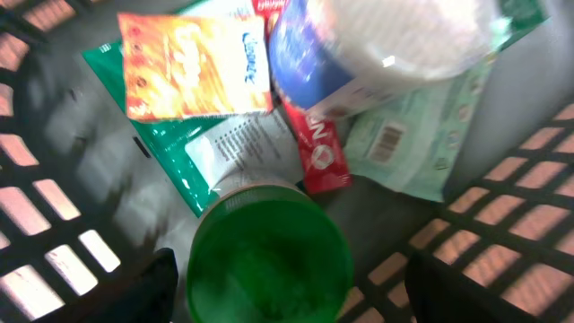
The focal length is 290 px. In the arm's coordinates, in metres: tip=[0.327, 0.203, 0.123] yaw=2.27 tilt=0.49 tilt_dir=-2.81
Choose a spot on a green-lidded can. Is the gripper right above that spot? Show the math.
Green-lidded can: at (270, 272)
Spot straight below the gripper: (278, 250)
Gap right in the image ≈ -0.003 m
Gap up in the image ≈ -0.008 m
Image right, in the arm's axes = (cos(yaw), sin(yaw)) = (cos(2.27), sin(2.27)) = (-0.644, 0.765)
Image up, in the arm's axes = (-sin(yaw), cos(yaw)) = (-0.765, -0.644)
Move = gap right * image right + gap up * image up = -0.003 * (-0.644, 0.765) + (-0.008) * (-0.765, -0.644) = (0.008, 0.003) m
New position = tip + move = (0.327, 0.203) + (0.008, 0.003) = (0.335, 0.206) m
Length of the move = sqrt(0.008^2 + 0.003^2) = 0.009 m
Lined up (within 0.02 m)? 0.009 < 0.02, so yes
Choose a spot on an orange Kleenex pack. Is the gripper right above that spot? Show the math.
Orange Kleenex pack: at (195, 68)
Spot straight below the gripper: (278, 250)
Gap right in the image ≈ -0.036 m
Gap up in the image ≈ 0.081 m
Image right, in the arm's axes = (cos(yaw), sin(yaw)) = (cos(2.27), sin(2.27)) = (-0.644, 0.765)
Image up, in the arm's axes = (-sin(yaw), cos(yaw)) = (-0.765, -0.644)
Move = gap right * image right + gap up * image up = -0.036 * (-0.644, 0.765) + 0.081 * (-0.765, -0.644) = (-0.039, -0.080) m
New position = tip + move = (0.327, 0.203) + (-0.039, -0.080) = (0.288, 0.123) m
Length of the move = sqrt((-0.039)^2 + (-0.080)^2) = 0.089 m
Lined up (within 0.02 m)? 0.089 >= 0.02, so no
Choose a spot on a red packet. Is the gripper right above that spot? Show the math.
Red packet: at (327, 176)
Spot straight below the gripper: (278, 250)
Gap right in the image ≈ 0.041 m
Gap up in the image ≈ 0.026 m
Image right, in the arm's axes = (cos(yaw), sin(yaw)) = (cos(2.27), sin(2.27)) = (-0.644, 0.765)
Image up, in the arm's axes = (-sin(yaw), cos(yaw)) = (-0.765, -0.644)
Move = gap right * image right + gap up * image up = 0.041 * (-0.644, 0.765) + 0.026 * (-0.765, -0.644) = (-0.046, 0.015) m
New position = tip + move = (0.327, 0.203) + (-0.046, 0.015) = (0.281, 0.218) m
Length of the move = sqrt((-0.046)^2 + 0.015^2) = 0.048 m
Lined up (within 0.02 m)? 0.048 >= 0.02, so no
